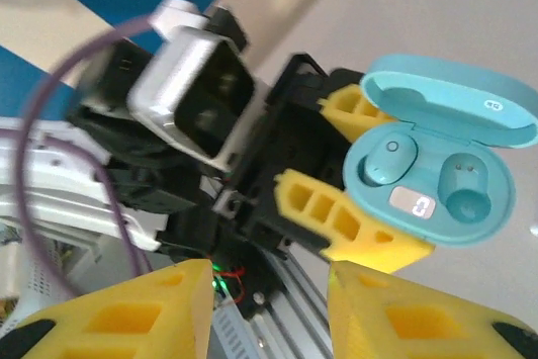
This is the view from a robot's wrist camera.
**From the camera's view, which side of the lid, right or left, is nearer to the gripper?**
left

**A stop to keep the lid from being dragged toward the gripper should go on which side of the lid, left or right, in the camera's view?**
left

